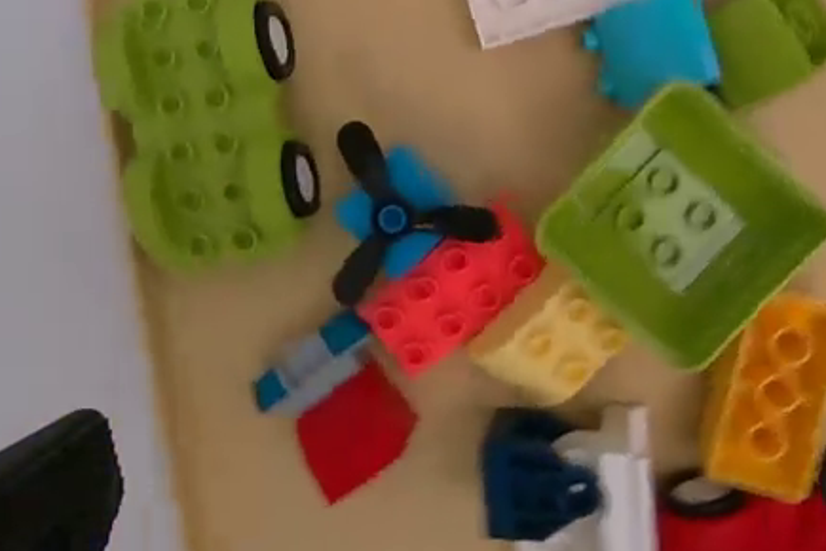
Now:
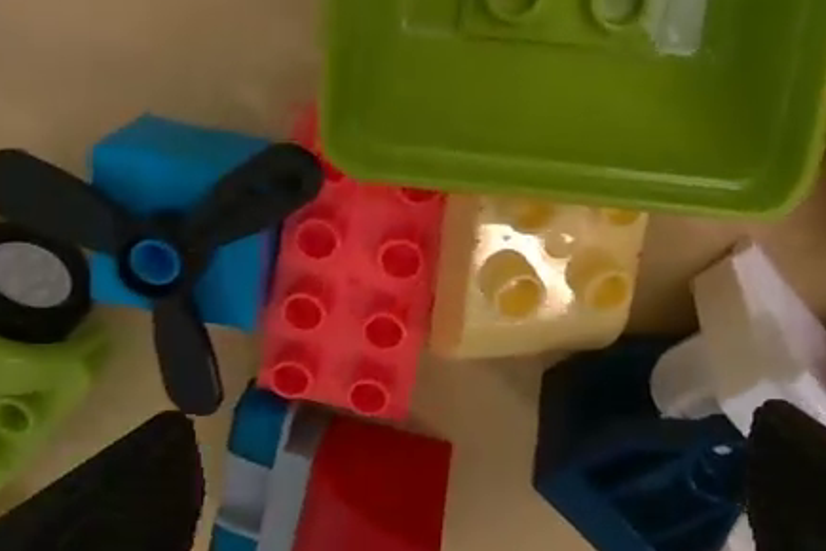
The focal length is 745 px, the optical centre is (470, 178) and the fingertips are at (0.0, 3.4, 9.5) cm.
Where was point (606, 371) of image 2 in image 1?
[537, 421]
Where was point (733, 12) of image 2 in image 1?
[708, 288]
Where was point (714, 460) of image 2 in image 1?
[572, 489]
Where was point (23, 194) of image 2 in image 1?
[352, 147]
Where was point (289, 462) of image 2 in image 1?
[346, 361]
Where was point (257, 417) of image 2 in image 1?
[348, 327]
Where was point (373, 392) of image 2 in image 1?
[417, 354]
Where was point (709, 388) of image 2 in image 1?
[594, 451]
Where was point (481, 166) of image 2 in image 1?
[584, 276]
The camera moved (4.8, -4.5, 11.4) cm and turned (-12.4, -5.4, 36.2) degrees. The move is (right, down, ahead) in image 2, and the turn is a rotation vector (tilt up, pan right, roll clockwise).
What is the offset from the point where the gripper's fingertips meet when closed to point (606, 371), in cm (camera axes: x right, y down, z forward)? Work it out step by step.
Same point in image 1: (537, 421)
Lens distortion: small
With the camera's turn undone = (537, 421) rotated by (12.4, 5.4, -36.2) degrees = (681, 160)
Shift in y = 160 − 371 = -211 px
Pixels from centre = 160 − 178 = -18 px
Depth = (focal length × move down − pixels from centre × move ahead) / shift = (745 × (-4.5) − (-18) × 11.4) / (-211) = (-3352.5 − (-205.2)) / (-211) = -3147.3 / (-211) = 14.9 cm
Right of the camera = (x − centre x) × depth / focal length = (606 − 470) × 14.9 / 745 = 2.7 cm
Down from the camera = (y − centre y) × depth / focal length = (371 − 178) × 14.9 / 745 = 3.9 cm
Offset = (right, down, depth) − fingertips = (2.7, 3.9, 14.9) − (0.0, 3.4, 9.5) = (2.7, 0.5, 5.4) cm
Would the fingertips close on that exact spot? no
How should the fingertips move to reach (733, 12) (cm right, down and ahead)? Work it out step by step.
Same point in image 1: (708, 288)
Lens distortion: small
With the camera's turn undone = (708, 288) rotated by (12.4, 5.4, -36.2) degrees = (757, -55)
Shift in y = -55 − 12 = -67 px
Pixels from centre = -55 − 178 = -233 px
Depth = (focal length × move down − pixels from centre × move ahead) / shift = (745 × (-4.5) − (-233) × 11.4) / (-67) = (-3352.5 − (-2656.2)) / (-67) = -696.3 / (-67) = 10.4 cm
Right of the camera = (x − centre x) × depth / focal length = (733 − 470) × 10.4 / 745 = 3.7 cm
Down from the camera = (y − centre y) × depth / focal length = (12 − 178) × 10.4 / 745 = -2.3 cm
Offset = (right, down, depth) − fingertips = (3.7, -2.3, 10.4) − (0.0, 3.4, 9.5) = (3.7, -5.7, 0.9) cm
Would the fingertips close on that exact spot? no
